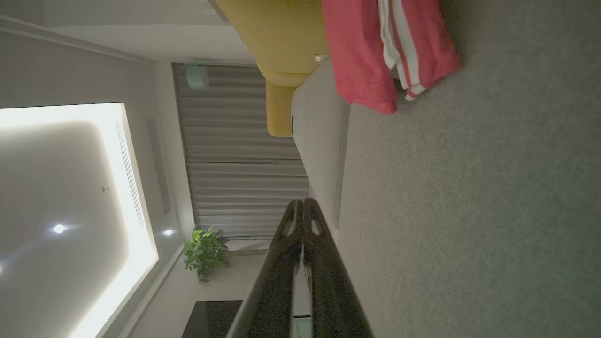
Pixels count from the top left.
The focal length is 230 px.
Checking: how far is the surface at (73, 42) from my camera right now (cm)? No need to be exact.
186 cm
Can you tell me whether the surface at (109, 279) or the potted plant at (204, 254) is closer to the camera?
the surface at (109, 279)
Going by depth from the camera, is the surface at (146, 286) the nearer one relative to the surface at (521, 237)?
no
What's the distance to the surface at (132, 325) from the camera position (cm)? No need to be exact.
262 cm
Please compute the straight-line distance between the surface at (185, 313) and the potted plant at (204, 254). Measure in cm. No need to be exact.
83 cm
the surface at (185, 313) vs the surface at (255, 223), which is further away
the surface at (255, 223)
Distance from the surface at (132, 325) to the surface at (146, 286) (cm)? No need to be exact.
62 cm
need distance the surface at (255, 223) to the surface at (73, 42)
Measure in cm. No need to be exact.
330 cm
